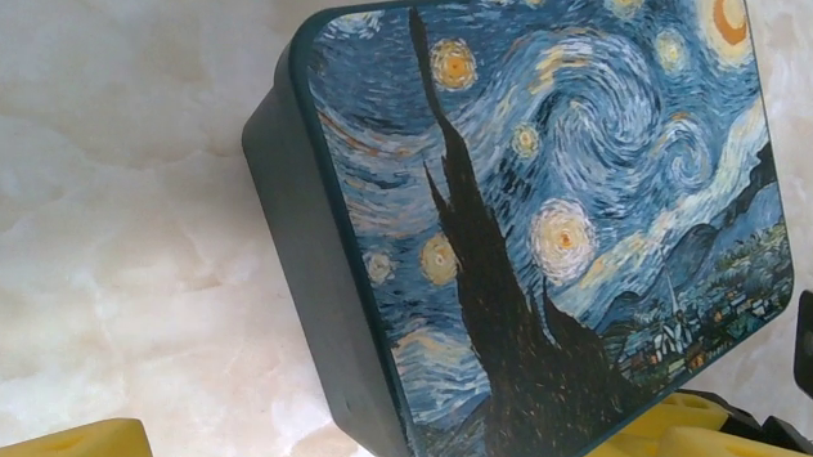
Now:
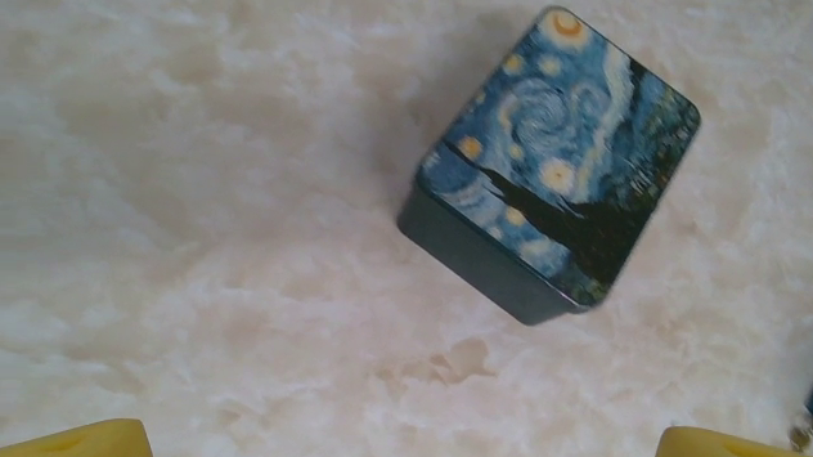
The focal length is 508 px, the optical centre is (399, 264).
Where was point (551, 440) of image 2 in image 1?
out of view
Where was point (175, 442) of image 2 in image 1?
out of view
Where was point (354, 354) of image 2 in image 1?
out of view
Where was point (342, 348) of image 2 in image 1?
out of view
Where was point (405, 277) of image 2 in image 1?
[210, 316]
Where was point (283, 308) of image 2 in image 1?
out of view
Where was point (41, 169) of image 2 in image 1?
out of view
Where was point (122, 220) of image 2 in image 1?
out of view
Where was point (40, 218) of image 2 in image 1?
out of view
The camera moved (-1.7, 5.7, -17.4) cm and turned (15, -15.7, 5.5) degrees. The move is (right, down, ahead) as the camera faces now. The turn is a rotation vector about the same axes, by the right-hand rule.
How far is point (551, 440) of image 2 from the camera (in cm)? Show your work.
Same point in image 1: out of view, so can't triangulate
Estimated depth ≈ 32.9 cm
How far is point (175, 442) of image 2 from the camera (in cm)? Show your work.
Same point in image 1: out of view, so can't triangulate
Estimated depth ≈ 28.8 cm
